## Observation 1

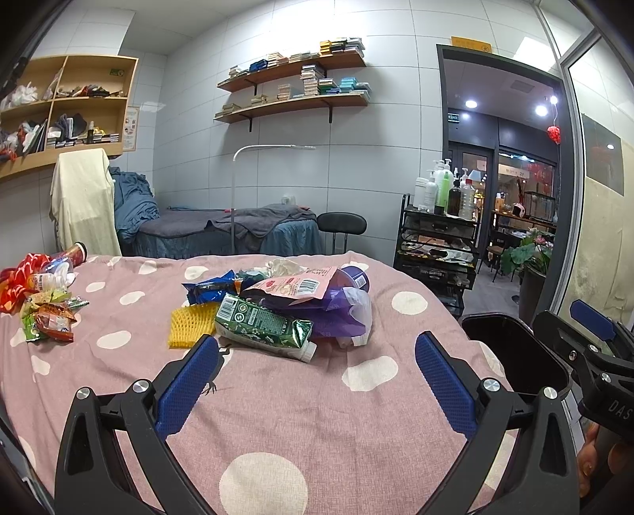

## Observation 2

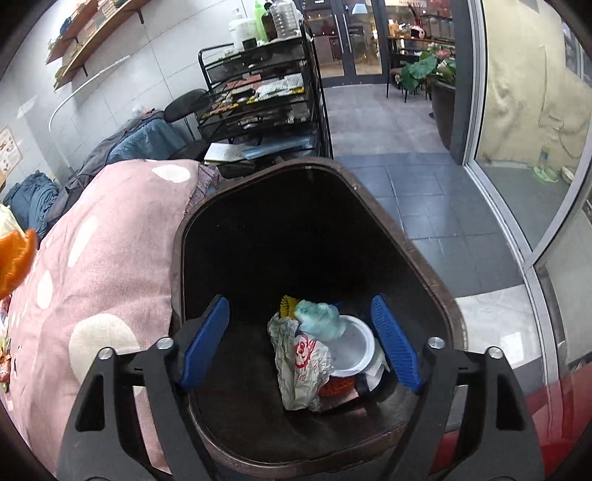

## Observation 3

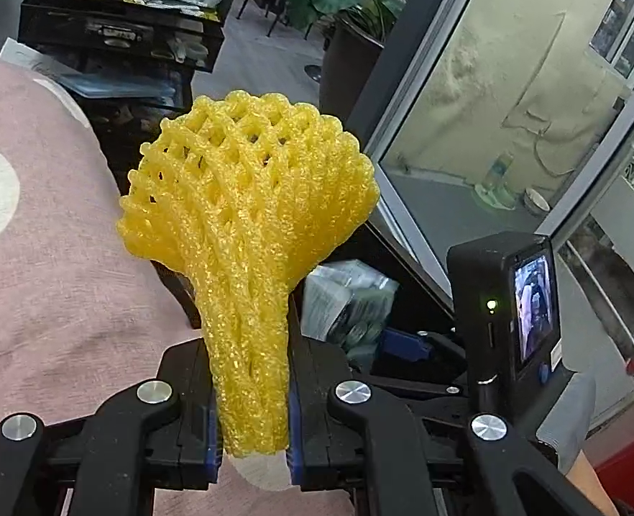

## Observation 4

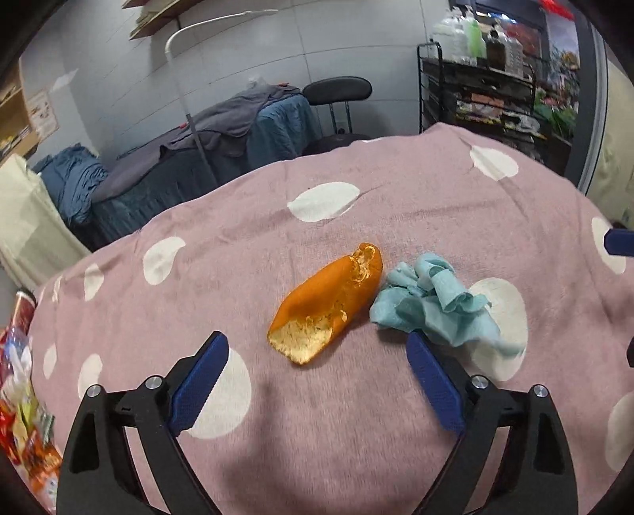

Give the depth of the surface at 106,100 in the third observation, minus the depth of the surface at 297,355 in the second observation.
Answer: 1.1 feet.
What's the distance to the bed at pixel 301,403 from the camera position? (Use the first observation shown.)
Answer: 0.7 feet.
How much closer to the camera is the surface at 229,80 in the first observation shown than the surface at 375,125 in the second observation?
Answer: 1.9 feet.
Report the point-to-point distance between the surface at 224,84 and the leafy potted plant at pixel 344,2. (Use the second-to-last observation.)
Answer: 2.6 feet.
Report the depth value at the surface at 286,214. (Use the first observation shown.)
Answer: 4.2 feet.
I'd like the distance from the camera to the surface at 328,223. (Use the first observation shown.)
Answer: 5.0 feet.
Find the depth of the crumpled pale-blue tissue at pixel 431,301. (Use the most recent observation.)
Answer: 0.3 feet.
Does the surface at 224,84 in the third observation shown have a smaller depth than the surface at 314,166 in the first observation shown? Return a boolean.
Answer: False
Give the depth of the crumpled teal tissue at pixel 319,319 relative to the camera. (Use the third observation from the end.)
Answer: 1.0 feet.
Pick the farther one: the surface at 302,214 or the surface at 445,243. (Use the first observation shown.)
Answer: The surface at 302,214.
